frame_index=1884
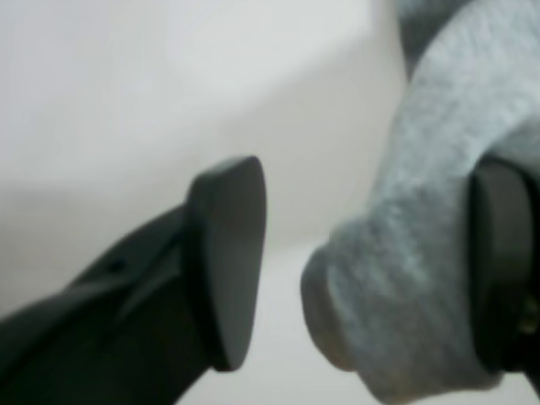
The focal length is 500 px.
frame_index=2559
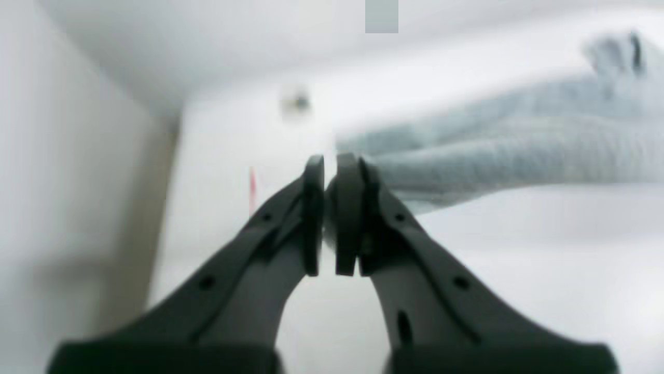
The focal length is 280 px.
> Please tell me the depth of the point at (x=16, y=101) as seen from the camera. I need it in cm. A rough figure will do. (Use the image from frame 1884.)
31cm.
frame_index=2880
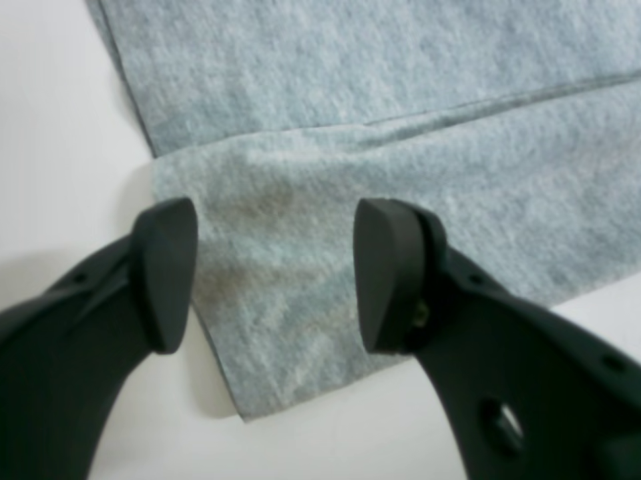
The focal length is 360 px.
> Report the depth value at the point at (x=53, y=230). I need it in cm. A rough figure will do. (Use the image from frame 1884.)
That's 30cm.
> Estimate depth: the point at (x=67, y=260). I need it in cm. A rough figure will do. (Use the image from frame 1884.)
It's roughly 30cm from the lens.
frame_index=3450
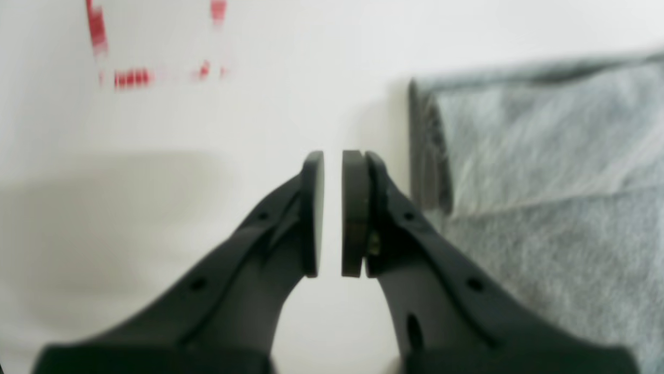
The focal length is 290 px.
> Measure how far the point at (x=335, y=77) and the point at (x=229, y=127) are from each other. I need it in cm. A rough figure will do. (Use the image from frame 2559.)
About 23cm apart.
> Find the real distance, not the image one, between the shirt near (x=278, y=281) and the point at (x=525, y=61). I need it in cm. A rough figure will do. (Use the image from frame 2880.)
Estimated: 15cm.
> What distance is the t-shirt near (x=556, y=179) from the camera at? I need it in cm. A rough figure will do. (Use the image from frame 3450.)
Roughly 16cm.
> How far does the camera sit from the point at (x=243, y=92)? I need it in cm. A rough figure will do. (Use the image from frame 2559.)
Maybe 58cm.
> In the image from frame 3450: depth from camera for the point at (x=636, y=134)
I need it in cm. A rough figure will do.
It's about 16cm away.
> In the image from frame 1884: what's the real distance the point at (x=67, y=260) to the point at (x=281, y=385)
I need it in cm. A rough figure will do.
Close to 14cm.
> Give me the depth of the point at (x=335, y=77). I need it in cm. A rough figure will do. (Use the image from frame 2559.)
54cm from the camera.
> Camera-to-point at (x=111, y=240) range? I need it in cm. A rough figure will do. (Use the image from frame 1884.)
Roughly 28cm from the viewpoint.
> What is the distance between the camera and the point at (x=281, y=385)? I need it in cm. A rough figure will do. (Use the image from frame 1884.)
Roughly 24cm from the viewpoint.
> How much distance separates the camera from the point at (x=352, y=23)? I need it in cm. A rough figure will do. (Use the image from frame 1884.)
The camera is 21cm from the point at (x=352, y=23).
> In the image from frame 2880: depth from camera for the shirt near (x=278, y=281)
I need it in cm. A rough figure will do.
About 17cm from the camera.
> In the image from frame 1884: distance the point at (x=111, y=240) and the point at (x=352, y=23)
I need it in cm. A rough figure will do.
17cm
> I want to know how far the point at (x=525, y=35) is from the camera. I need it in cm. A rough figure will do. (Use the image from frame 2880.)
Looks like 18cm.
